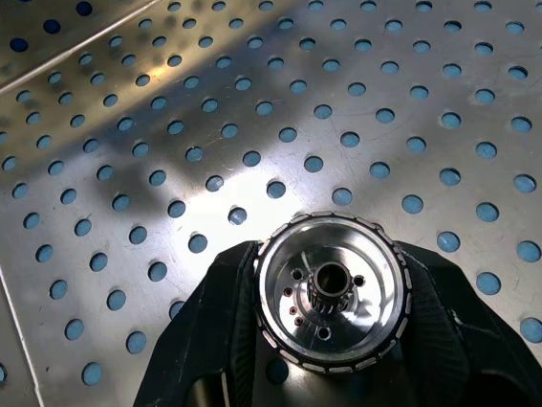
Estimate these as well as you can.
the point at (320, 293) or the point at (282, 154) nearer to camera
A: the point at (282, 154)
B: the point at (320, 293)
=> B
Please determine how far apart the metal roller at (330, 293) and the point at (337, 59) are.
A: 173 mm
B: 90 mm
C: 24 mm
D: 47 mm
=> B
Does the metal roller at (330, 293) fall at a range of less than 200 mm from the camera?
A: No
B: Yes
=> B
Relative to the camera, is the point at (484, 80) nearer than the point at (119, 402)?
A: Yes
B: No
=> B
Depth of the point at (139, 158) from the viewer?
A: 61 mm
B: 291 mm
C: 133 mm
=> C
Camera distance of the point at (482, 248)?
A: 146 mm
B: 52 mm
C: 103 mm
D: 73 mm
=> C
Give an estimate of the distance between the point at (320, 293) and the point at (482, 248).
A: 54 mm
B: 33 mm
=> A
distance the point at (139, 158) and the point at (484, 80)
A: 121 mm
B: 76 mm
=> A
